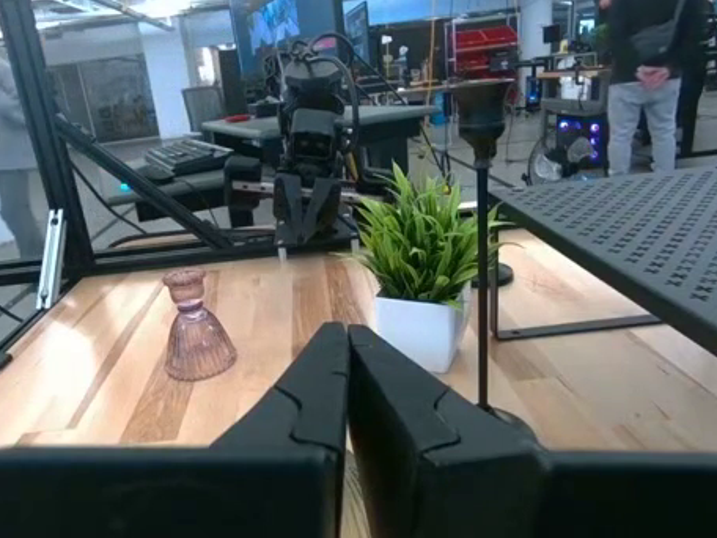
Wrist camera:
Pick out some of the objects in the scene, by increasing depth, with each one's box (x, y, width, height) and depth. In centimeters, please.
- green potted plant: [355, 167, 125, 206]; 37.9 cm
- pink glass candle holder: [164, 269, 73, 112]; 45.5 cm
- computer monitor: [373, 19, 75, 61]; 349.3 cm
- computer monitor: [542, 24, 21, 20]; 350.2 cm

